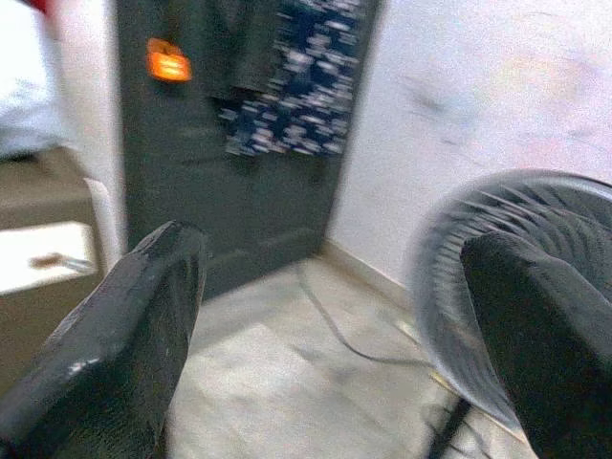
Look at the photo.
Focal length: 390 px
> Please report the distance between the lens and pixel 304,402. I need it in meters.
0.964m or so.
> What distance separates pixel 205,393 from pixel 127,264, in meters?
I'd say 0.978m.
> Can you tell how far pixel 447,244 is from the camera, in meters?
Pixel 447,244 sits about 0.429m away.
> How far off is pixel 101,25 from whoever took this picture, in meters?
Roughly 0.734m from the viewpoint.
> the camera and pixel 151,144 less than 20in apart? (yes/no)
No.
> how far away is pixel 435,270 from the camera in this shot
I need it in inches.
About 17.2in from the camera.
